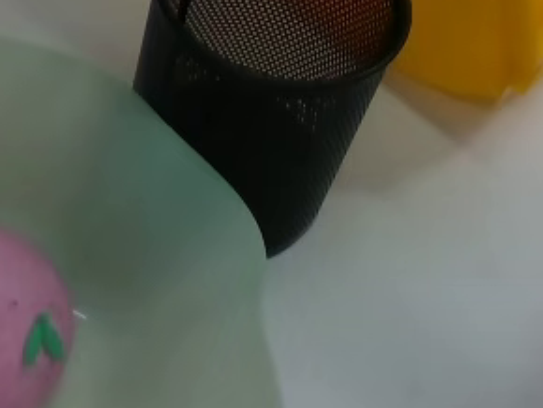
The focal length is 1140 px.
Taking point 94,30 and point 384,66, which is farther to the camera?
point 94,30

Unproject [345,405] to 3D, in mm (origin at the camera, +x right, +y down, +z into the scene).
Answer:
(25, 68, 398)

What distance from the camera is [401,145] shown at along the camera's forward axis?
468 millimetres

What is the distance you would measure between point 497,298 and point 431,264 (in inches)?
1.04

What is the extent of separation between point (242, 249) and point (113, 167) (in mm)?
54

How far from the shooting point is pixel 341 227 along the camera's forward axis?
0.438 m

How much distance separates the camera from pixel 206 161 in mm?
369

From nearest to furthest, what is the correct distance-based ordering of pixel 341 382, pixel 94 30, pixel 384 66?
1. pixel 384 66
2. pixel 341 382
3. pixel 94 30

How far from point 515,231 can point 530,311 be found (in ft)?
0.115

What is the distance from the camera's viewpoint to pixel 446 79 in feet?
1.531

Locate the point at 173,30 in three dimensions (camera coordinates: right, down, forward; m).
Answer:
(-0.029, -0.052, 0.337)

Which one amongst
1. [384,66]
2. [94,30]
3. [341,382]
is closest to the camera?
[384,66]

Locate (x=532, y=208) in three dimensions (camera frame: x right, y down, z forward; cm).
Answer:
(10.3, 0.1, 46.5)

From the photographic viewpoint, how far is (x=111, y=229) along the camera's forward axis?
0.383 m

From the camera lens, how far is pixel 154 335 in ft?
1.214

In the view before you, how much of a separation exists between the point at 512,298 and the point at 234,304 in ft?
0.441

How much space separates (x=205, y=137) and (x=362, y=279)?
0.098 m

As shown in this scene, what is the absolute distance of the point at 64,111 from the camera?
1.249 feet

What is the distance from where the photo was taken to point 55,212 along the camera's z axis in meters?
0.390

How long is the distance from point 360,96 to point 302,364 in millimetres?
103

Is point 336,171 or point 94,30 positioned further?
point 94,30

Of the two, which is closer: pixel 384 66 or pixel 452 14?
pixel 384 66

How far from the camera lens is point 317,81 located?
334 millimetres
